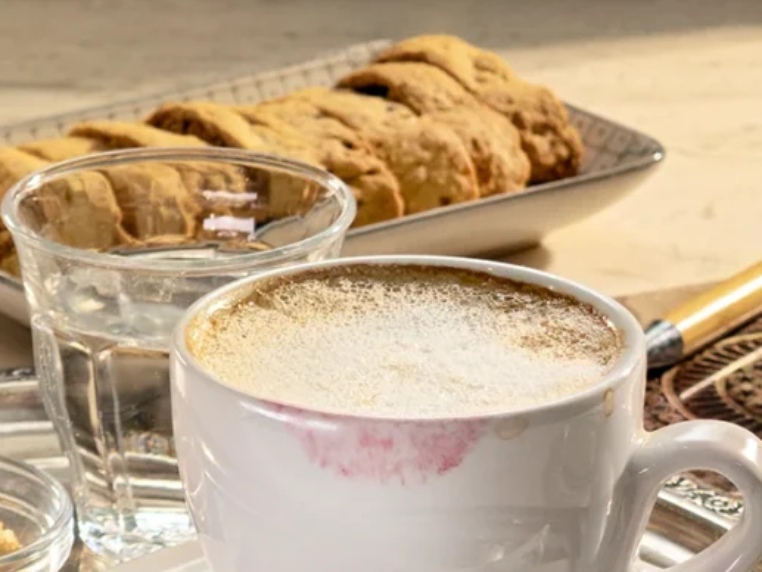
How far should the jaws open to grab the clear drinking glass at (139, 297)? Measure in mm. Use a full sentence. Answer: The true width of the clear drinking glass at (139, 297) is 71 mm.
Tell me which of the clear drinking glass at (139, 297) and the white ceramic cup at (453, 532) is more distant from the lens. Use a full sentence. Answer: Seen from the camera, of the clear drinking glass at (139, 297) and the white ceramic cup at (453, 532) the further one is the clear drinking glass.
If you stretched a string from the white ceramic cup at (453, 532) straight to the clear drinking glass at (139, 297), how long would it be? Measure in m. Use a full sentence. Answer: In the real scene, the white ceramic cup at (453, 532) and the clear drinking glass at (139, 297) are separated by 0.148 m, point to point.
